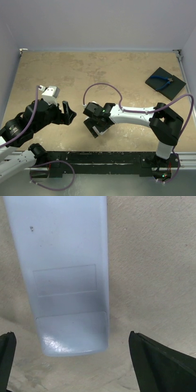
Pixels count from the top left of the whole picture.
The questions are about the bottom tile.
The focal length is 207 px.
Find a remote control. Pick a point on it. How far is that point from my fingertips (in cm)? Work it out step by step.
Where the fingertips would meet: at (72, 334), depth ~ 14.8 cm
Remote control: at (65, 252), depth ~ 11.9 cm
Ahead = object depth - fingertip depth = 11.9 - 14.8 = -2.9 cm
Right of the fingertips ~ -0.4 cm
Down from the fingertips ~ -5.2 cm
Distance = sqrt(ahead**2 + right**2 + down**2) = sqrt((-2.9)**2 + (-0.4)**2 + (-5.2)**2) = 6.0 cm
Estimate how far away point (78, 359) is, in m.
0.188
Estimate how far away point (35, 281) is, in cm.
12.7
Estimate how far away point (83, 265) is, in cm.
12.3
